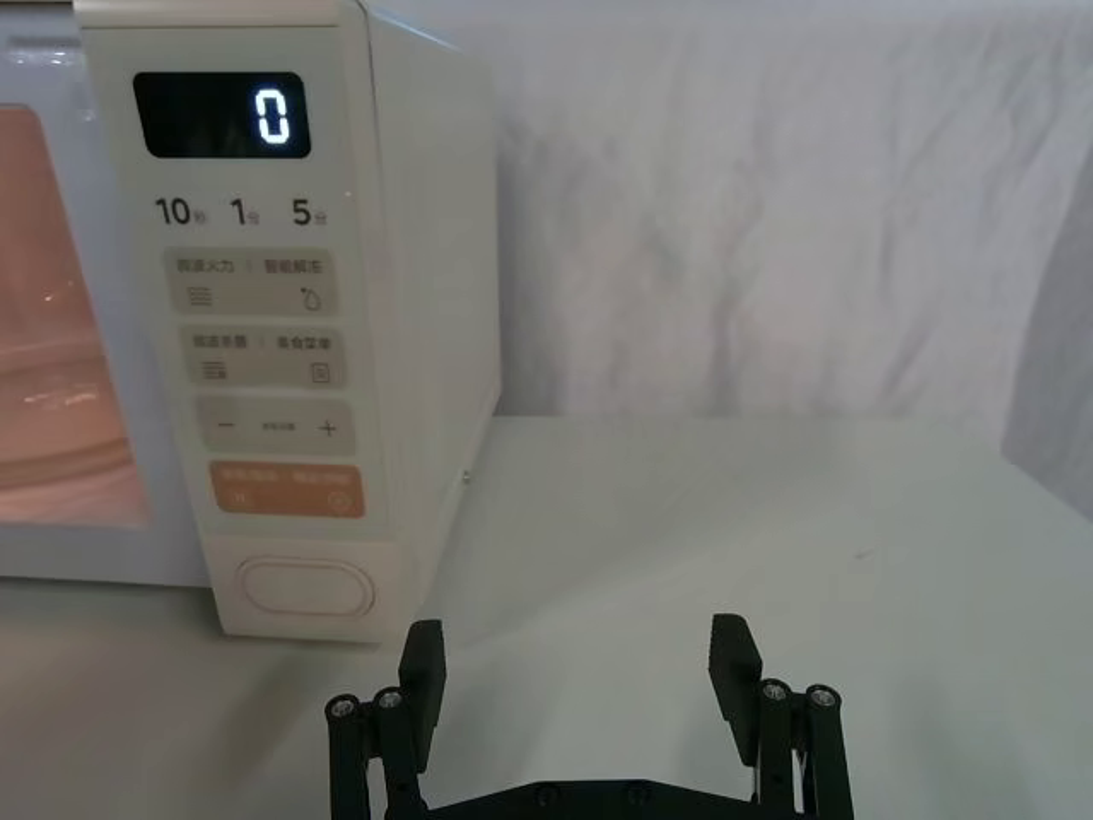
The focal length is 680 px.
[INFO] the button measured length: 2.2 inches.
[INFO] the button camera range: 10.8 inches.
